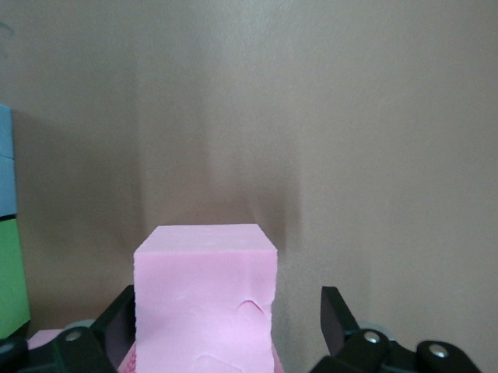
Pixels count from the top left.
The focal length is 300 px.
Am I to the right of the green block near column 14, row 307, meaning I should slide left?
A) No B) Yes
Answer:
B) Yes
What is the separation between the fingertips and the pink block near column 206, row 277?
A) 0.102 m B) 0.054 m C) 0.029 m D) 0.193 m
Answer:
B) 0.054 m
